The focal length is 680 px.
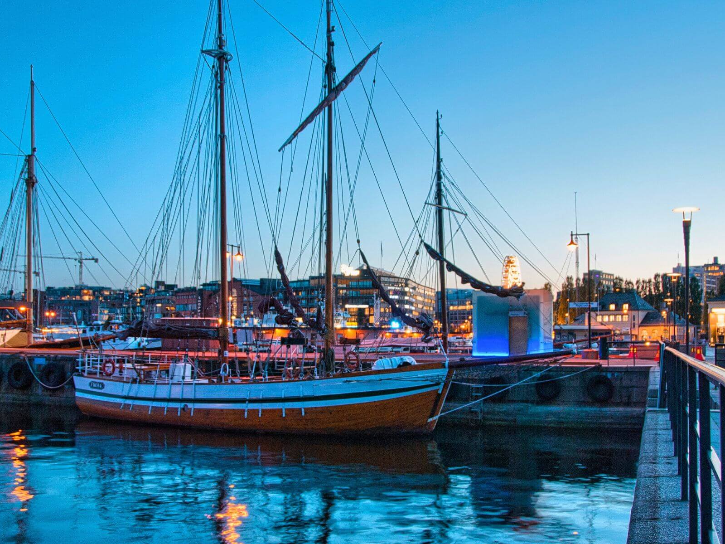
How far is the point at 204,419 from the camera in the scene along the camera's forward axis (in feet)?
89.3

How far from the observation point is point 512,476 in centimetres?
1897

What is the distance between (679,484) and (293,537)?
8.21 metres

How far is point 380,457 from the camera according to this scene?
70.6ft

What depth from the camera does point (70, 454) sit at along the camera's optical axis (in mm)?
21933

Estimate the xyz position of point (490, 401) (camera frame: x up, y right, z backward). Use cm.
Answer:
(-559, 552, -2930)

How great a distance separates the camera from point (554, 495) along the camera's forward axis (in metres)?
16.9

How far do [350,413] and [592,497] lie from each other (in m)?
9.90

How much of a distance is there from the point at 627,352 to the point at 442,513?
35.2 meters

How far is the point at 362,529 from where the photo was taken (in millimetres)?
13612

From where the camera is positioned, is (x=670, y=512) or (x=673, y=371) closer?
(x=670, y=512)

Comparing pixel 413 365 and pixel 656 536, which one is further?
pixel 413 365

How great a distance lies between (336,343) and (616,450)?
19773mm

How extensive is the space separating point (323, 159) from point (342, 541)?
66.2 ft

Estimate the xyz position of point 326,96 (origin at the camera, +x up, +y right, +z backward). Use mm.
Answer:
(7391, -1525, -28489)

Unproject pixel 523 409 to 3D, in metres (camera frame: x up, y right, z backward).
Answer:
(-5.83, 6.82, -28.80)

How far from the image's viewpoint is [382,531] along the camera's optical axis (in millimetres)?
13449

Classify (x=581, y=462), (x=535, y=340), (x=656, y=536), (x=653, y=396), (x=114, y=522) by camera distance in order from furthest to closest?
(x=535, y=340) > (x=581, y=462) > (x=653, y=396) > (x=114, y=522) > (x=656, y=536)

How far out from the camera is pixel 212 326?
34338 millimetres

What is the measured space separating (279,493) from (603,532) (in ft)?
24.7

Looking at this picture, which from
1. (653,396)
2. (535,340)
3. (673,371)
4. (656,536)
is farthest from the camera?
(535,340)

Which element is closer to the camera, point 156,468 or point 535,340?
point 156,468

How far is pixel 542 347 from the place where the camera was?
3305 cm
